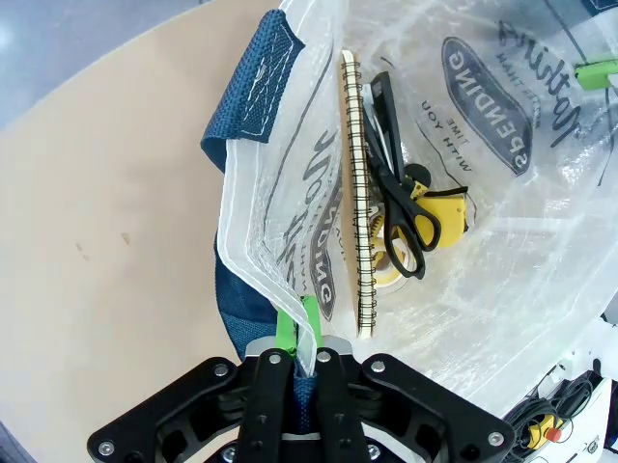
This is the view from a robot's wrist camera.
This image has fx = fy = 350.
| shallower of the pale yellowish roll @ 385,261 and the navy handle @ 256,92 | The navy handle. |
| viewer distance to the spot at 116,94 | 310 mm. |
| distance from camera to the spot at 124,205 | 329 mm. |
